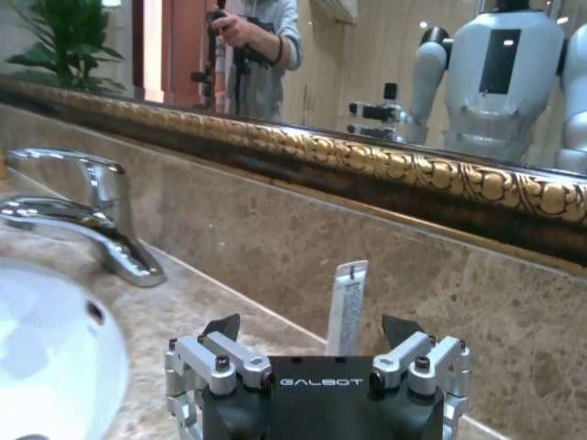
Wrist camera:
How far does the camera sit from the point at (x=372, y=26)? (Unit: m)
2.667m

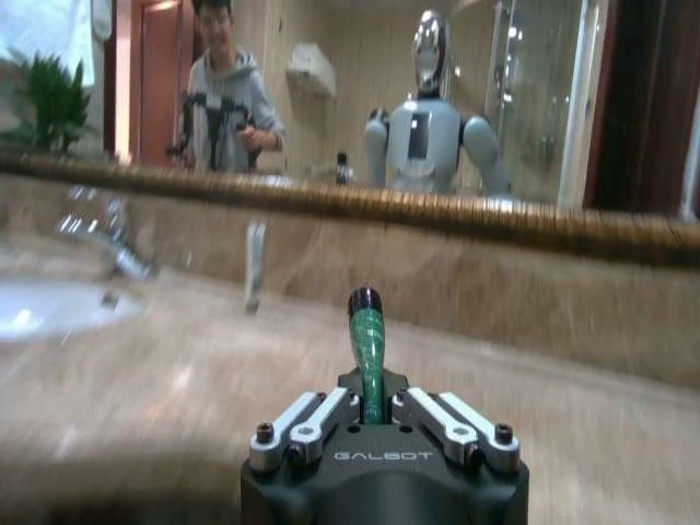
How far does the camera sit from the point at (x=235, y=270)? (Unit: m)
0.755m

